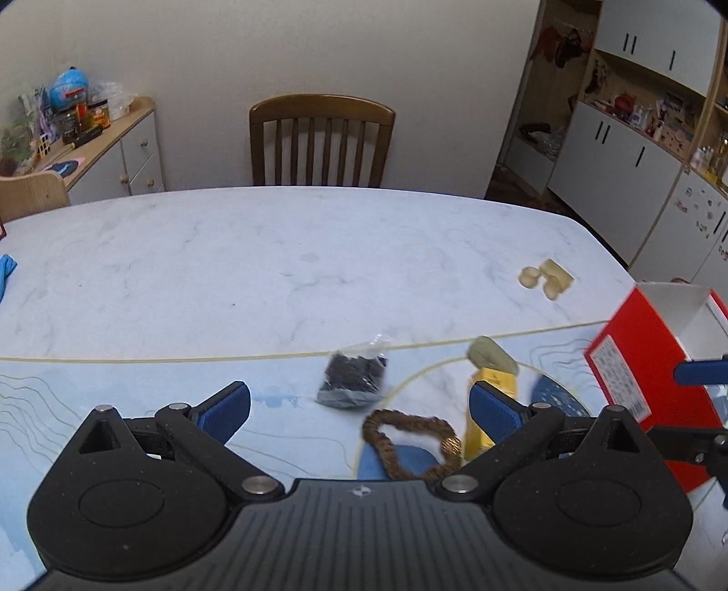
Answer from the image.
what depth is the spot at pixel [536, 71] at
212.5cm
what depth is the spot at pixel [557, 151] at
216.3cm
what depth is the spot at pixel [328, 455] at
22.6cm
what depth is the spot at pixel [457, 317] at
34.2cm
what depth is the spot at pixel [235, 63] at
79.2cm
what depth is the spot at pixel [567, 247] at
49.6cm
